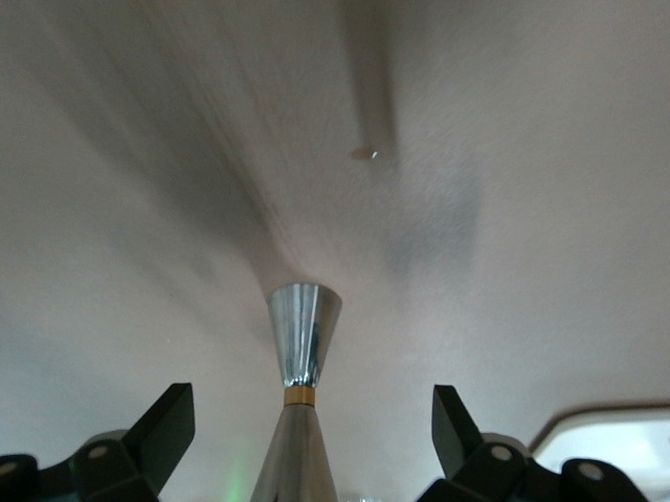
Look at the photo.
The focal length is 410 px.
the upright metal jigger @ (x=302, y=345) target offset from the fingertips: 7 mm to the left, 16 mm up, 32 mm forward.
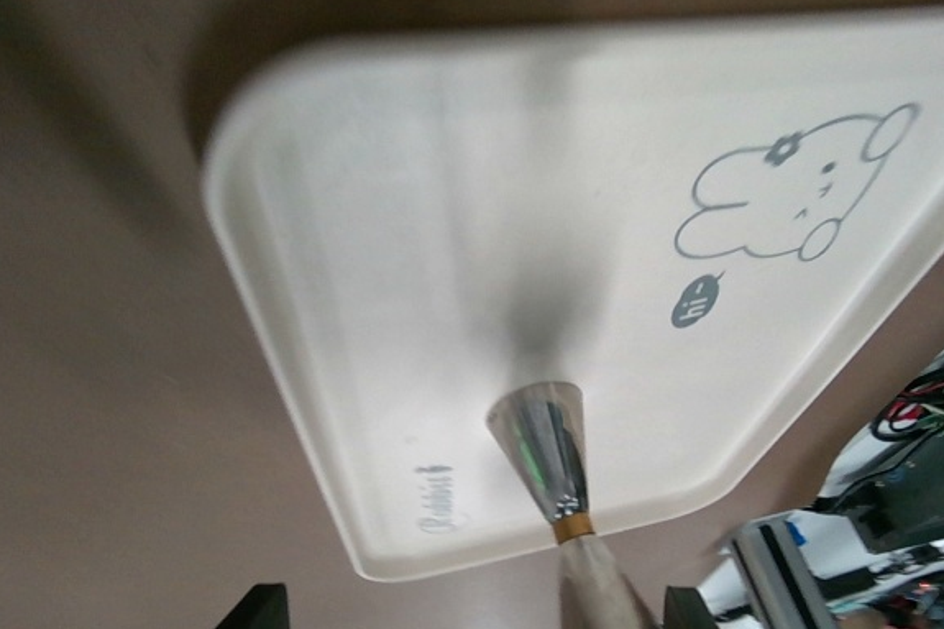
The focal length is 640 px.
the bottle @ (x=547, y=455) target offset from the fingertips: 22 mm to the right, 30 mm up, 70 mm forward.
